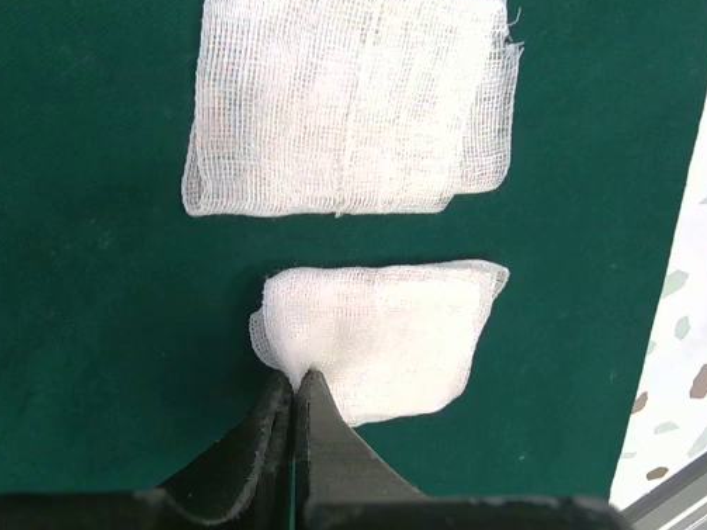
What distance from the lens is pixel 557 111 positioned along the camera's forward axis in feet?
0.47

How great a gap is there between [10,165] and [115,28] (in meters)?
0.03

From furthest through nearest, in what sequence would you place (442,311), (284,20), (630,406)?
(630,406), (442,311), (284,20)

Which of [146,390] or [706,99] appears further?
[706,99]

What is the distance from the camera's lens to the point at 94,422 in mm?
132

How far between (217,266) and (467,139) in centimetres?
6.8

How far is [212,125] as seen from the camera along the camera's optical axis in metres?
0.11

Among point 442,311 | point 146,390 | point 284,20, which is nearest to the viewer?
point 284,20

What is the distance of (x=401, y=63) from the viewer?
12.2 cm

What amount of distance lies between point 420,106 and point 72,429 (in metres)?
0.12

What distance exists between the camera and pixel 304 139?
0.12 meters

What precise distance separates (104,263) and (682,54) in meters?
0.16

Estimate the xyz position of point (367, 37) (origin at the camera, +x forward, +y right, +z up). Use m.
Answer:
(0.117, 0.003, 0.048)

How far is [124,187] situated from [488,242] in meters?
0.10

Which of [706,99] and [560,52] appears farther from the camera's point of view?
[706,99]

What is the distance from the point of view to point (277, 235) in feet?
0.42

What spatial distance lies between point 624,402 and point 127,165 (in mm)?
199

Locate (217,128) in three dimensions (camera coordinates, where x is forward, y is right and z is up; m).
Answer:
(0.113, -0.028, 0.028)

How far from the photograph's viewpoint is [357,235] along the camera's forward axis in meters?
0.14

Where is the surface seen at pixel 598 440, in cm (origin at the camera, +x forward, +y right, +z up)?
(22.0, 9.8, -7.1)

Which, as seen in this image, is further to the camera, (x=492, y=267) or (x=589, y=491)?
(x=589, y=491)

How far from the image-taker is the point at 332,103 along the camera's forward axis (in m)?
0.12

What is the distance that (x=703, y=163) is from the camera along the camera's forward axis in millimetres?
175
